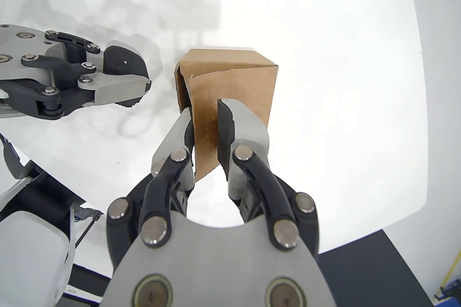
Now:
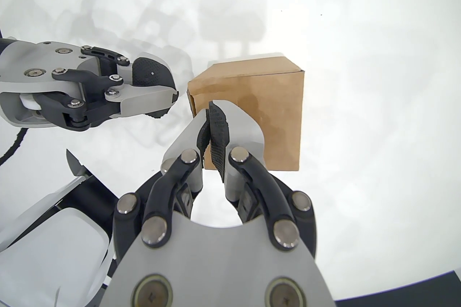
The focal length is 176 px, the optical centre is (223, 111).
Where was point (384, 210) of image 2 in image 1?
[326, 180]
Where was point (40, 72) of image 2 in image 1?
[6, 58]
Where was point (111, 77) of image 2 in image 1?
[83, 64]
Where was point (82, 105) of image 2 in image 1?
[56, 93]
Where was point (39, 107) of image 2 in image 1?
[6, 95]
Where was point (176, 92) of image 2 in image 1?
[149, 81]
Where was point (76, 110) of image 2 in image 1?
[51, 98]
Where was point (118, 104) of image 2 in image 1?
[92, 92]
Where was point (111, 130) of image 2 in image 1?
[69, 121]
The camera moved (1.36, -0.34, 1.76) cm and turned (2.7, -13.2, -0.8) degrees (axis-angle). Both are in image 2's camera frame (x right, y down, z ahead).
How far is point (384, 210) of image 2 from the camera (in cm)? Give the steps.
In image 1: (326, 180)
Lens distortion: too large to triangulate
Depth by eye ≈ 23.1 cm
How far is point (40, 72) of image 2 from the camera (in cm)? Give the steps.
In image 1: (6, 58)
Lens distortion: too large to triangulate
Depth by eye ≈ 11.2 cm
